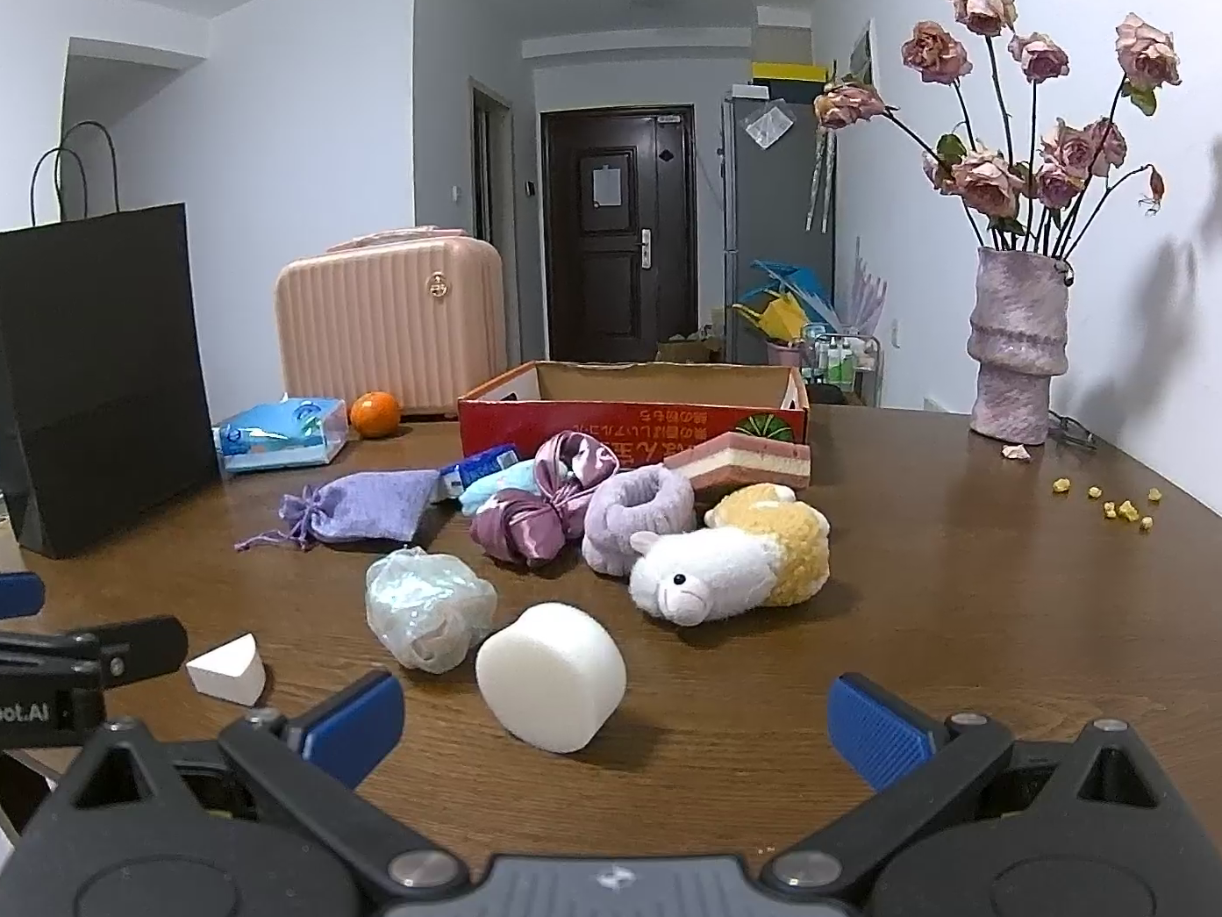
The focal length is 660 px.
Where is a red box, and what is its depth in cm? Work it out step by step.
Position in the image: (648, 411)
Endpoints: (459, 413), (807, 415)
Size in the image = sqrt((807 - 459)^2 + (415 - 413)^2) = 348 px
Physical size: about 32.2 cm
Distance = focal length * physical size / size in the image = 660 * 32.2 / 348 = 61.1 cm
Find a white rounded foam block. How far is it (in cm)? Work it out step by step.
Position in the image: (551, 677)
Endpoints: (497, 631), (606, 720)
Size in the image = sqrt((606 - 497)^2 + (720 - 631)^2) = 141 px
Physical size: about 5.8 cm
Distance = focal length * physical size / size in the image = 660 * 5.8 / 141 = 27.1 cm
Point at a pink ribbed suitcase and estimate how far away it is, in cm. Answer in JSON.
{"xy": [404, 316], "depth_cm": 76.8}
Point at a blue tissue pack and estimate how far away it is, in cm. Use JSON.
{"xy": [297, 431], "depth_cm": 65.1}
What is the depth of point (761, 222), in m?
2.94
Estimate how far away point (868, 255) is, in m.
2.27
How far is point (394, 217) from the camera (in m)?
2.71
